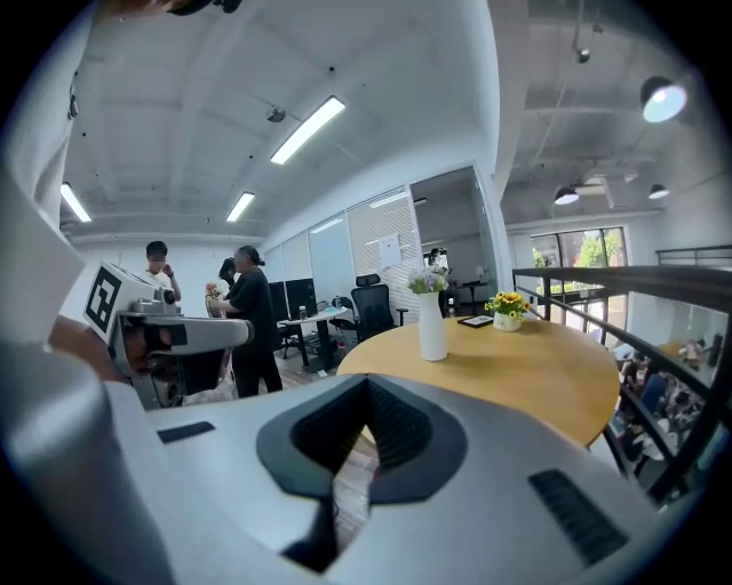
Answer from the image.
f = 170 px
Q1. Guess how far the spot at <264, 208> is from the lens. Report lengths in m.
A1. Approximately 3.84 m

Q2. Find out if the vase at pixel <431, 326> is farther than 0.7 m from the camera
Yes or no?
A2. No

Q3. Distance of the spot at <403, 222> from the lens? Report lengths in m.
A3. Approximately 2.11 m

